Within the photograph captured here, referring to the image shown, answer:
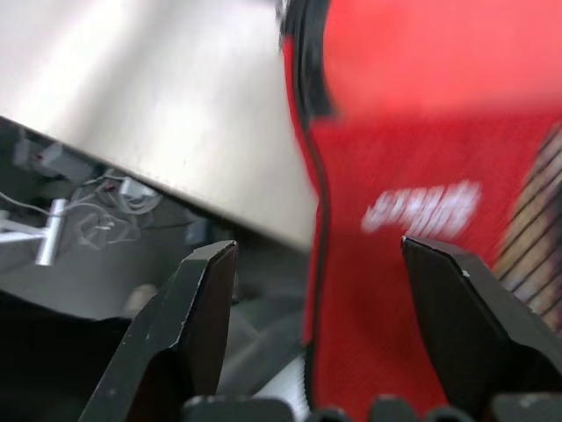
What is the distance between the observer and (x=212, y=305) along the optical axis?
0.077 m

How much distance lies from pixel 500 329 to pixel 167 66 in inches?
9.01

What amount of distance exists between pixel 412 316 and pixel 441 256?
0.024 metres

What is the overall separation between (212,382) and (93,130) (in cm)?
21.0

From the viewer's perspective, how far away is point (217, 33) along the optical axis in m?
0.218

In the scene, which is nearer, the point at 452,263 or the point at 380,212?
the point at 452,263

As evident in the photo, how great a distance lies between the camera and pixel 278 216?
0.159 m

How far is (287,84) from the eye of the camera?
0.163 meters

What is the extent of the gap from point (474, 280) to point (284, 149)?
0.120 m

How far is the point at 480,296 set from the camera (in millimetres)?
67

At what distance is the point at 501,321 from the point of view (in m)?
0.063

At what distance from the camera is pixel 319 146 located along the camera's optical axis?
13.9 cm

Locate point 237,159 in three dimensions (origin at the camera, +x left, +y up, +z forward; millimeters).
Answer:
(21, 27, 183)

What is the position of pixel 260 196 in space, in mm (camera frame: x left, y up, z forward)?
(8, 7, 169)

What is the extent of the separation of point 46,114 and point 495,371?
0.980 ft

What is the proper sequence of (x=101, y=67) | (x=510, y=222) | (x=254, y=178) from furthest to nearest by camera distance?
1. (x=101, y=67)
2. (x=254, y=178)
3. (x=510, y=222)

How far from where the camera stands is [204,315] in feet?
0.232

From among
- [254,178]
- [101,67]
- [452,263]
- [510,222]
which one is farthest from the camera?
[101,67]

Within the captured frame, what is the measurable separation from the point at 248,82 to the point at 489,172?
5.40 inches

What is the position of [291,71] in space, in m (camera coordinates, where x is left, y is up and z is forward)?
(-0.007, 0.065, 0.162)

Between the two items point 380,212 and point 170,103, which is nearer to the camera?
point 380,212

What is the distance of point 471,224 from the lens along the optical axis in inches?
4.47

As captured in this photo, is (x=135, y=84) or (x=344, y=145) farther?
(x=135, y=84)
